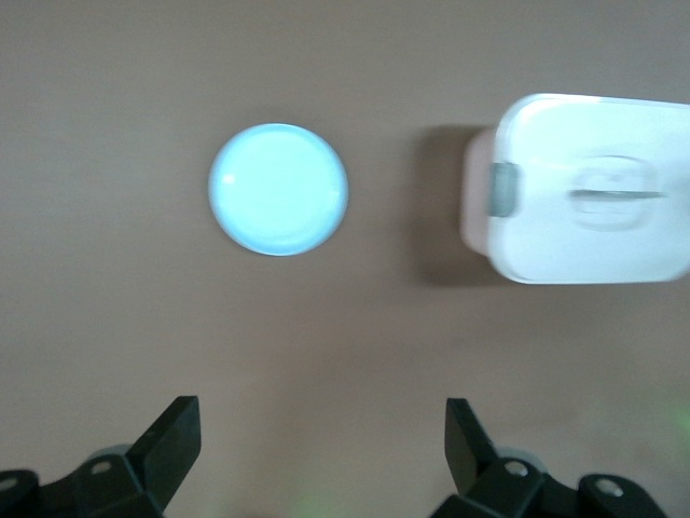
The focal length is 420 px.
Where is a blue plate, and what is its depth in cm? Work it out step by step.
Location: (278, 189)
Opposite edges: (208, 189), (347, 189)
Apparent size = 347 - 208 = 139 px
Physical size ~ 19.7 cm
Distance from the camera = focal length * physical size / apparent size = 420 * 19.7 / 139 = 59.5 cm
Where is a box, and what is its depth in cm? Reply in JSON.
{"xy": [582, 189], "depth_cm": 53.5}
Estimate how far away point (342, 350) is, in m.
0.673
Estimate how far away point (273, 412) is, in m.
0.669
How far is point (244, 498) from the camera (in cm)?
68.5
